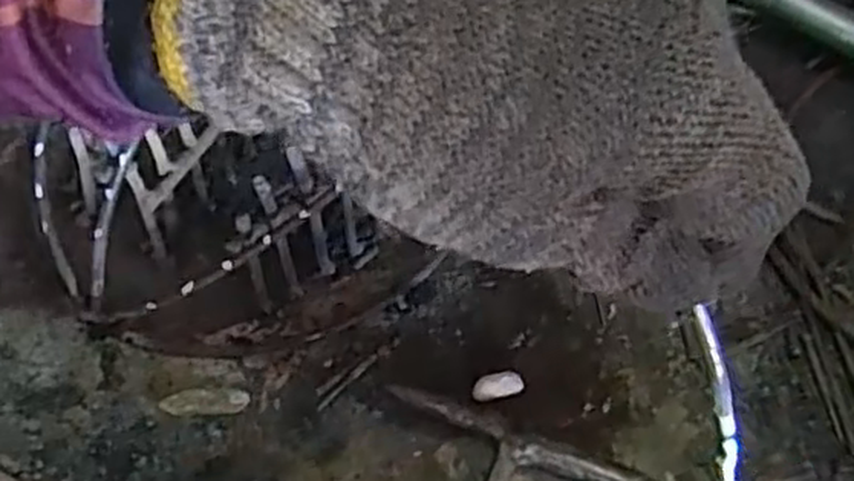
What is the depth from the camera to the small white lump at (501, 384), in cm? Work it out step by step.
Opposite edges: (471, 391), (523, 380)
Real size across the line of sight ≈ 2.5 cm
Size in pixels = √((523 − 471)² + (391 − 380)²) = 53 px
Focal length ≈ 870 px
Depth = focal length × real size / size in pixels = 870 × 2.5 / 53 = 41.0 cm
